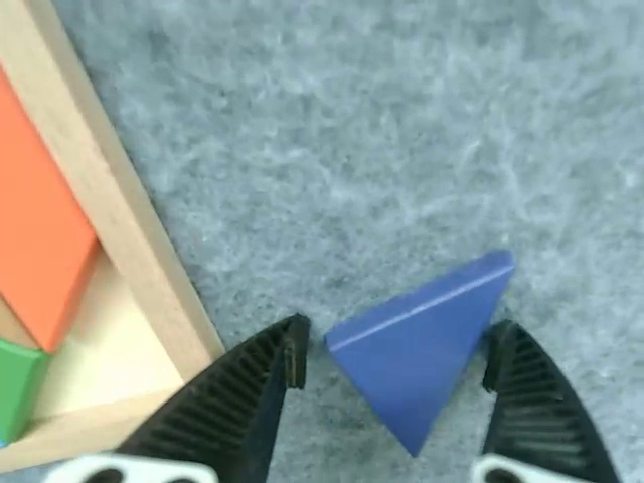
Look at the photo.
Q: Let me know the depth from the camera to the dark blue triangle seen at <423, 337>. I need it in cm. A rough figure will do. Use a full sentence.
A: Seen from the camera, the dark blue triangle seen at <423, 337> lies at a depth of 11 cm.
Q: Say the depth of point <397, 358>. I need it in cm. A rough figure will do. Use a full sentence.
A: The distance between the lens and point <397, 358> is 11 cm.
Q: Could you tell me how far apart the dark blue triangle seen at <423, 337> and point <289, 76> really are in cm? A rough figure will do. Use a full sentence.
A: The distance separating the dark blue triangle seen at <423, 337> and point <289, 76> is roughly 6 cm.
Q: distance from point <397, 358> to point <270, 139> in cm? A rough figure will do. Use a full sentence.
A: The 3D distance between point <397, 358> and point <270, 139> comes to 6 cm.
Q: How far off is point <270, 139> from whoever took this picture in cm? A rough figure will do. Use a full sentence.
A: Along the camera's viewing axis, point <270, 139> is 9 cm out.
